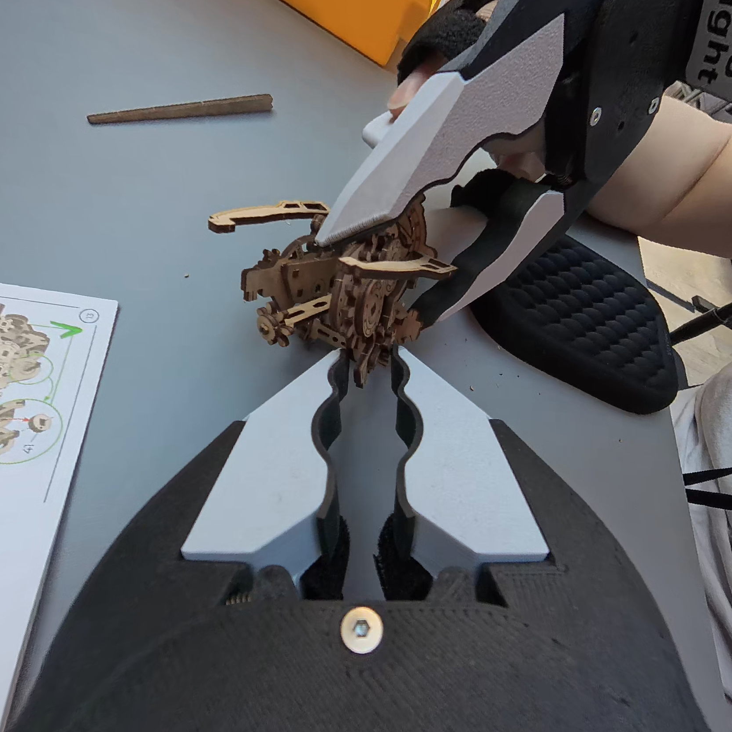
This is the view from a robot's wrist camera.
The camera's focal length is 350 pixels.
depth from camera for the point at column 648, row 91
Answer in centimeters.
About 15.0 centimeters

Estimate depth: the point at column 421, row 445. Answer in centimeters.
About 8.5 centimeters

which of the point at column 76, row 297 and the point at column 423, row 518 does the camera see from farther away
The point at column 76, row 297

